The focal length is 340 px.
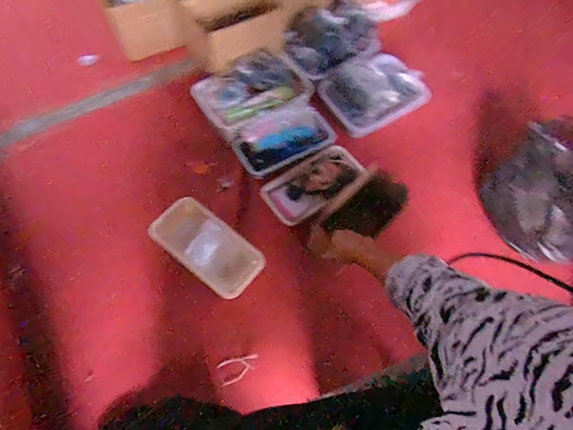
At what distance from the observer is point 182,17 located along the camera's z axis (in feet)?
3.348

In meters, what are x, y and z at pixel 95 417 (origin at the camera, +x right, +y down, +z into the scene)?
(-0.352, 0.372, 0.633)

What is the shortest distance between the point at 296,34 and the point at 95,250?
871 mm

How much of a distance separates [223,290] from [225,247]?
0.101m

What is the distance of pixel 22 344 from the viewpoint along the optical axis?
2.141ft

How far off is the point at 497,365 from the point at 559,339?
0.054m

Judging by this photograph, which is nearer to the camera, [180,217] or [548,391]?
[548,391]

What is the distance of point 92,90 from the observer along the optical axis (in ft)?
3.992

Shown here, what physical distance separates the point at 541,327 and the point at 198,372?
2.149 ft

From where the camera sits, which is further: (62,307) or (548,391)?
(62,307)

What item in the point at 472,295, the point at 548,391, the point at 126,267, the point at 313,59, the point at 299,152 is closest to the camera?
the point at 548,391

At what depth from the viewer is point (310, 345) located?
73.4 cm

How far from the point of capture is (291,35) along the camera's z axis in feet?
3.659

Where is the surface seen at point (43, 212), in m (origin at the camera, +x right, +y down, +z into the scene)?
(-0.551, -0.006, 0.781)

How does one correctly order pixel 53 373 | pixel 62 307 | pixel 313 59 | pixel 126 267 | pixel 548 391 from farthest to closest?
1. pixel 313 59
2. pixel 126 267
3. pixel 62 307
4. pixel 53 373
5. pixel 548 391

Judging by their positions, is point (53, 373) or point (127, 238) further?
point (127, 238)

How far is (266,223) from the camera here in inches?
33.32

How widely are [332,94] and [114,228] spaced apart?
0.686 meters

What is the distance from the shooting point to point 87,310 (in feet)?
2.423

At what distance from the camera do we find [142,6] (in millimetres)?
1018

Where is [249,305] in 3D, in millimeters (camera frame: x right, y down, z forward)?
(-84, 203, 774)

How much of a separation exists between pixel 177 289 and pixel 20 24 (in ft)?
3.399

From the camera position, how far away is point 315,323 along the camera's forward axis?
74.6 cm
